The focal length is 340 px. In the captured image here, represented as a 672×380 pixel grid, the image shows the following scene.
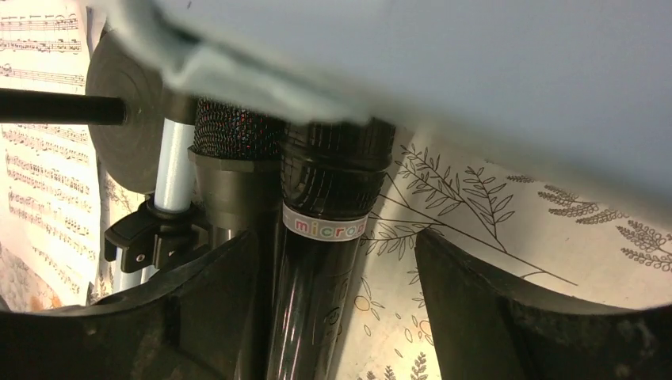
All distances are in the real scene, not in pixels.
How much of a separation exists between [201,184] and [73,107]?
4.15 inches

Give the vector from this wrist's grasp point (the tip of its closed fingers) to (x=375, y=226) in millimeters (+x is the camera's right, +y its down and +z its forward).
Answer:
(18, -3, 13)

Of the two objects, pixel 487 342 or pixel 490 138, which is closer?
pixel 487 342

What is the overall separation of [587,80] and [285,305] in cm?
14.1

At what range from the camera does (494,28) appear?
0.124m

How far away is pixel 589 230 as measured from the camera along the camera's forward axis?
0.121 meters

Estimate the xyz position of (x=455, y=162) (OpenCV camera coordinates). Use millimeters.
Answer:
(47, -13, 140)

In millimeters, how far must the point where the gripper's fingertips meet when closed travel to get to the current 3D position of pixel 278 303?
40

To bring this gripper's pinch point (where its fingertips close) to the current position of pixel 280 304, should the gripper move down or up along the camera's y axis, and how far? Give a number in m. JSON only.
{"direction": "down", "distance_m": 0.030}

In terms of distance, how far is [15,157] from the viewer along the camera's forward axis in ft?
1.135

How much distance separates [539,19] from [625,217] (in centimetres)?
7.4

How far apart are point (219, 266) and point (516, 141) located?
0.113 meters

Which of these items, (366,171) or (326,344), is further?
(326,344)

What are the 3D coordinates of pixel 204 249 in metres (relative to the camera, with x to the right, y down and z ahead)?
(-0.071, 0.030, 0.181)

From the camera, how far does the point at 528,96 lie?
0.123 metres

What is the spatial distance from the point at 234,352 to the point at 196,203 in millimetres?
97

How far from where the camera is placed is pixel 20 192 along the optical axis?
35.3cm

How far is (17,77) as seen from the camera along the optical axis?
0.315 metres

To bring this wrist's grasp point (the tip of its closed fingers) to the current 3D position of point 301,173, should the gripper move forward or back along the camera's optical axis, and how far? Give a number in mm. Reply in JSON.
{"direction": "back", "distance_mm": 24}

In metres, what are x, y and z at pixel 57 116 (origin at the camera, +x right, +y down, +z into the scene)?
(-0.152, -0.042, 0.182)

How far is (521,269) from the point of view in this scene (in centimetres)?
13.4

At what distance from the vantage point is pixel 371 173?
12.8cm

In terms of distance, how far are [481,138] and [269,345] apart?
13.3 cm

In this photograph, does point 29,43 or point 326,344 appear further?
point 29,43

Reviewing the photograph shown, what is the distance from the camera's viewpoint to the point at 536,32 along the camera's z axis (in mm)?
119

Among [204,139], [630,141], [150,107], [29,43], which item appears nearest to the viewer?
[630,141]

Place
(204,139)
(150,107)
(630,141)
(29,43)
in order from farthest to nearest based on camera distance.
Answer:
(29,43)
(150,107)
(204,139)
(630,141)
